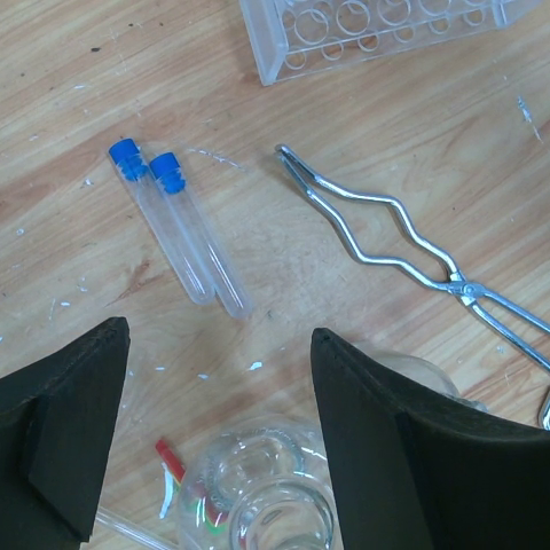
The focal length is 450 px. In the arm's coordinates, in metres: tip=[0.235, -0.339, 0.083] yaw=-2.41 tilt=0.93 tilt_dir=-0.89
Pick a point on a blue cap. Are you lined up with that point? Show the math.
Blue cap: at (165, 166)
Where the gripper would land if it went straight down: (209, 325)
Offset right in the image ~ -0.023 m
Offset up in the image ~ 0.073 m
Image right, in the arm's axes = (cos(yaw), sin(yaw)) = (cos(-2.41), sin(-2.41)) = (-0.744, -0.668)
Image up, in the arm's axes = (-sin(yaw), cos(yaw)) = (0.668, -0.744)
Move = offset right * image right + offset up * image up = -0.023 * (-0.744, -0.668) + 0.073 * (0.668, -0.744) = (0.066, -0.039) m
Target = tip + move = (0.235, -0.339) + (0.066, -0.039) = (0.301, -0.378) m
Distance to move = sqrt(0.066**2 + (-0.039)**2) = 0.077 m
Lined up (within 0.02 m)? 0.077 >= 0.02, so no
